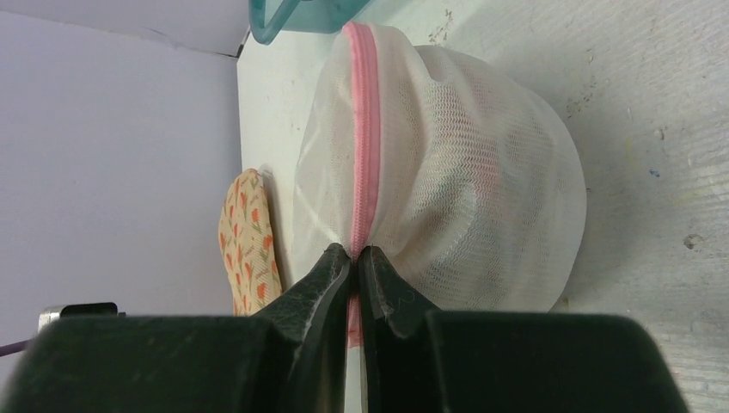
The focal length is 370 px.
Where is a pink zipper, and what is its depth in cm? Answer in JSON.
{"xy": [363, 49], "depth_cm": 13.7}
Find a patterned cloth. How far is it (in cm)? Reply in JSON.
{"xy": [244, 228], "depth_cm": 57.7}
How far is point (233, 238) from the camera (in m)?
0.614
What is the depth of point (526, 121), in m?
0.155
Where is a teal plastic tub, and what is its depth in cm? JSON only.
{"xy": [274, 19], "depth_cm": 34.5}
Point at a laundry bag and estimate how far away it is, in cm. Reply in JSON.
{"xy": [438, 169], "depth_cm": 13.3}
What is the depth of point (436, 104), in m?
0.136
